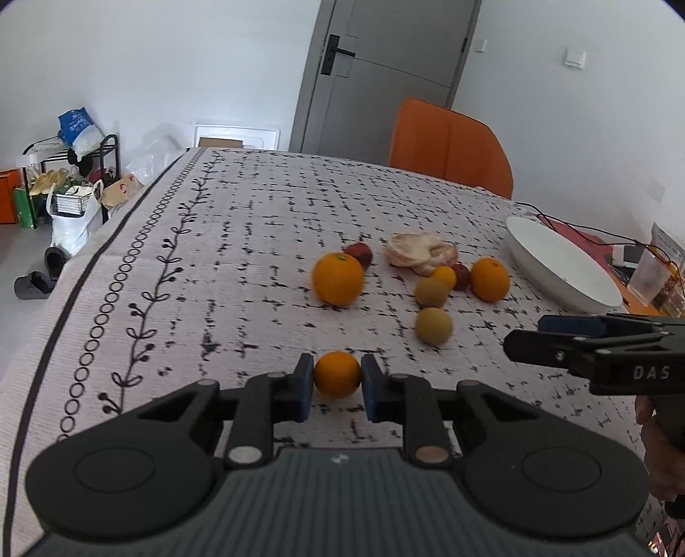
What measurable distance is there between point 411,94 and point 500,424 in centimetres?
191.0

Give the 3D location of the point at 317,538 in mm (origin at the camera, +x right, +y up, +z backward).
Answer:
(-4, -39, -38)

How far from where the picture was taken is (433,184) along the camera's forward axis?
0.567 meters

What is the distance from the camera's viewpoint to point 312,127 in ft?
5.210

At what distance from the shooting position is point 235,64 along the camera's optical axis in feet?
4.216

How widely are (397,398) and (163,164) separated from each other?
1625mm

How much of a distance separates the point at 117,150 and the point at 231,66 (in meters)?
0.793

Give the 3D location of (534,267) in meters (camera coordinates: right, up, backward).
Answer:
(0.222, 0.022, -0.314)

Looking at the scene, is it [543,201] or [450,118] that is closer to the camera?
[450,118]

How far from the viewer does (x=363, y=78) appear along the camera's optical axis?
1.458 m

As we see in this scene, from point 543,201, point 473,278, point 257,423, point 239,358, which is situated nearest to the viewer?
point 257,423

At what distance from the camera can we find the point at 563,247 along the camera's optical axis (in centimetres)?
41.4

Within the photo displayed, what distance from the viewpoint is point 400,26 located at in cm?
128.3

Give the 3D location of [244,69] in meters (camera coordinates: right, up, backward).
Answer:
(-0.495, 1.120, -1.317)

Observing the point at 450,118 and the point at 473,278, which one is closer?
the point at 473,278

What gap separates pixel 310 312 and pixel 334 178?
0.294m

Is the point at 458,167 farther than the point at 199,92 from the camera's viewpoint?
No

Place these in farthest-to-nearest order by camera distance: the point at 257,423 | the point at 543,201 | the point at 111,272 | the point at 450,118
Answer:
the point at 543,201, the point at 450,118, the point at 111,272, the point at 257,423

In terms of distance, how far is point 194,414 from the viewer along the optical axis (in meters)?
0.072

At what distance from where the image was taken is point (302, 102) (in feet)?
4.881

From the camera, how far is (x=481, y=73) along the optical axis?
132.7 cm

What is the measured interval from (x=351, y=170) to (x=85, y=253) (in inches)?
16.47

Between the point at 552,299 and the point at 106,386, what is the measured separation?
428mm
